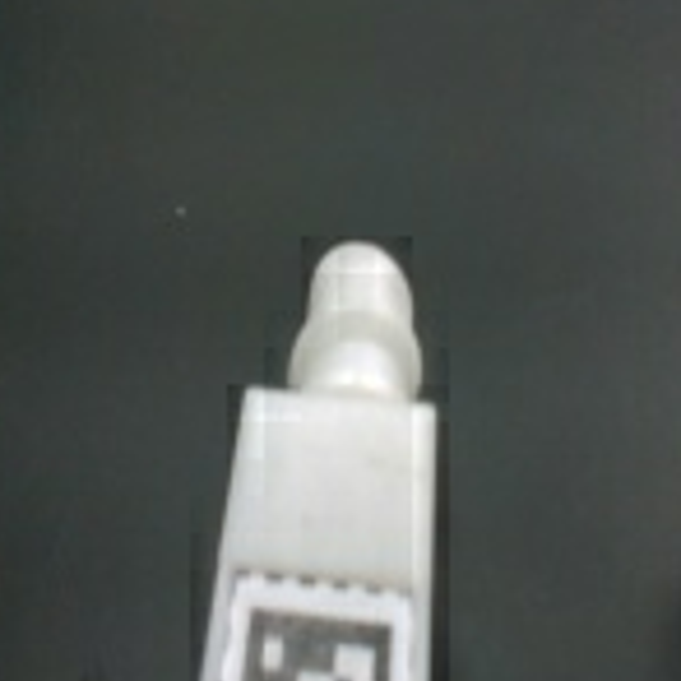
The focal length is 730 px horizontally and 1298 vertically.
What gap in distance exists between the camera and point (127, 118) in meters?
0.197

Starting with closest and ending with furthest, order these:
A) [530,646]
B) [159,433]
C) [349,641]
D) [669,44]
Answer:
[349,641] → [530,646] → [159,433] → [669,44]

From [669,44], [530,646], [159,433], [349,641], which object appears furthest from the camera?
[669,44]

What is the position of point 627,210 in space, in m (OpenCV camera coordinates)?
(0.067, -0.017, 0.169)

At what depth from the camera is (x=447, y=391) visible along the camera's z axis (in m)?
0.152

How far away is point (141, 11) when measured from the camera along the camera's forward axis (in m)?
0.215

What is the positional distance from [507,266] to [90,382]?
0.306 feet

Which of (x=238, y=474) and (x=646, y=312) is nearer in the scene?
(x=238, y=474)

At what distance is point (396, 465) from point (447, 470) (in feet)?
0.127

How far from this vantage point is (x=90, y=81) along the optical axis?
204 millimetres

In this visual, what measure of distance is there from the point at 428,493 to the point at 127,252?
0.320 feet

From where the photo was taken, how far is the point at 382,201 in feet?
0.579

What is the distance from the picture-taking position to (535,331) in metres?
0.157

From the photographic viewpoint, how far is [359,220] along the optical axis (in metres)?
0.175

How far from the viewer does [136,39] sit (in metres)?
0.210

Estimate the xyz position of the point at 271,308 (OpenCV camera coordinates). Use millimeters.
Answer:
(-16, -4, 166)

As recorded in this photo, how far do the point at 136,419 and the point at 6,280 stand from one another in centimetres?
4.3

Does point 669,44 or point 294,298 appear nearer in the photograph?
point 294,298

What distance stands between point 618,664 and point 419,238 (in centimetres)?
7.1

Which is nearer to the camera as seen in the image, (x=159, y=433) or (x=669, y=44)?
(x=159, y=433)

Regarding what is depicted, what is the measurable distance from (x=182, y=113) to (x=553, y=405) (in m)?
0.106

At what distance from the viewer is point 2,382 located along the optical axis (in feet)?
0.538

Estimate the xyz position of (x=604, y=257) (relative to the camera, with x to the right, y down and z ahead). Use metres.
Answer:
(0.060, -0.011, 0.163)
